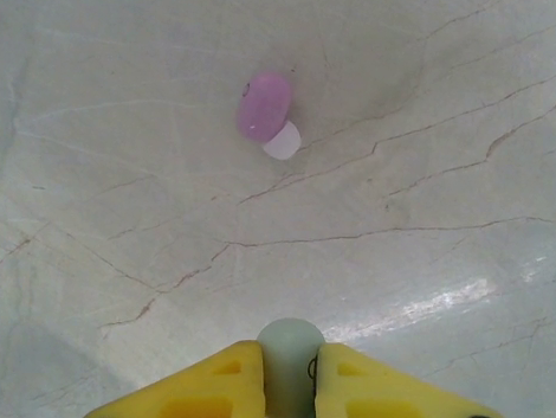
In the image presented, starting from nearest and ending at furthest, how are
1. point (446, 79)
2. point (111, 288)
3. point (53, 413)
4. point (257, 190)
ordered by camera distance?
point (446, 79)
point (257, 190)
point (111, 288)
point (53, 413)

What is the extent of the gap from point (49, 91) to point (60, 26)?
2.3 cm

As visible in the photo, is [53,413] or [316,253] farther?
[53,413]

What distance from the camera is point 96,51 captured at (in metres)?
0.156

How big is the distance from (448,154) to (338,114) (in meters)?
0.037

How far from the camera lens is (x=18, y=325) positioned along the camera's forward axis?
0.642 feet

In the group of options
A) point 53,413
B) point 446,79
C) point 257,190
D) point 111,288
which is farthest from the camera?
point 53,413

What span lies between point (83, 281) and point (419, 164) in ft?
0.438

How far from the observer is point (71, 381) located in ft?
0.654

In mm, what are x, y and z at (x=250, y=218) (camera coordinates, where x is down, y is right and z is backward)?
(3, -10, -163)

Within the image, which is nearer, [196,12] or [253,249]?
[196,12]

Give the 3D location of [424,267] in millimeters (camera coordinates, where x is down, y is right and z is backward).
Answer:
(20, 49, -157)

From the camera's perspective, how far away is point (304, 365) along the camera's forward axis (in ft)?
0.288

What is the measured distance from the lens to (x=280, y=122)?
0.141 metres

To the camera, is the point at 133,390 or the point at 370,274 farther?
the point at 133,390

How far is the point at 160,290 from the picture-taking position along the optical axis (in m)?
0.178

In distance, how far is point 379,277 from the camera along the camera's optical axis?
0.528 feet

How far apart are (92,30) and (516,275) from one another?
16.3 centimetres

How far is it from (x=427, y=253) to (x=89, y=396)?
0.499ft

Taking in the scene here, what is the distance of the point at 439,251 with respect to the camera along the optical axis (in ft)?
0.507

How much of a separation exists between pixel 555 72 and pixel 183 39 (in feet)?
0.374

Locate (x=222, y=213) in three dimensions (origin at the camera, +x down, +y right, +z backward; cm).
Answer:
(0.2, -1.9, -16.4)

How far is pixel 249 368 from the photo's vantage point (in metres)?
0.079
